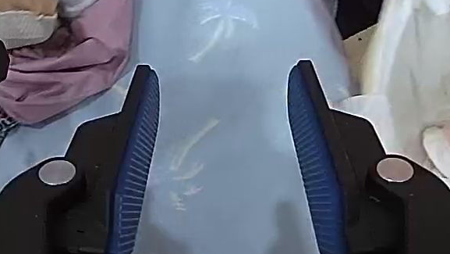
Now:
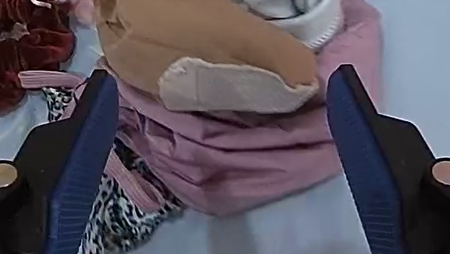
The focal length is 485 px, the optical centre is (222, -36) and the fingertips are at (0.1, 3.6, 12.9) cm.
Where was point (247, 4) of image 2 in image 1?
out of view
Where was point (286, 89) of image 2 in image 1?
[40, 21]
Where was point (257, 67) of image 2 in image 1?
[24, 10]
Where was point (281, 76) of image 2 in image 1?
[35, 13]
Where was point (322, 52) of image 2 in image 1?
[86, 11]
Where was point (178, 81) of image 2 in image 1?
out of view
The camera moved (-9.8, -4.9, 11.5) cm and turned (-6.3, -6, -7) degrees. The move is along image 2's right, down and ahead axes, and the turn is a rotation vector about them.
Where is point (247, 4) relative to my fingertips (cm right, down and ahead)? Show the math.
Same point in image 1: out of view, so can't triangulate
Estimated depth ≈ 19.0 cm
Right of the camera = (x − centre x) × depth / focal length = (247 − 222) × 19.0 / 485 = 1.0 cm
Down from the camera = (y − centre y) × depth / focal length = (4 − (-36)) × 19.0 / 485 = 1.6 cm
From the fingertips = (right, down, depth) − fingertips = (1.0, 1.6, 19.0) − (0.1, 3.6, 12.9) = (0.9, -2.0, 6.1) cm
Would closing now pinch that exact spot? no
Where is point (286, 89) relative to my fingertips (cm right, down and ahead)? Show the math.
Same point in image 1: (40, 21)
Lens distortion: too large to triangulate
Estimated depth ≈ 15.0 cm
Right of the camera = (x − centre x) × depth / focal length = (286 − 222) × 15.0 / 485 = 2.0 cm
Down from the camera = (y − centre y) × depth / focal length = (89 − (-36)) × 15.0 / 485 = 3.9 cm
From the fingertips = (right, down, depth) − fingertips = (2.0, 3.9, 15.0) − (0.1, 3.6, 12.9) = (1.9, 0.3, 2.1) cm
Would closing now pinch that exact spot? no
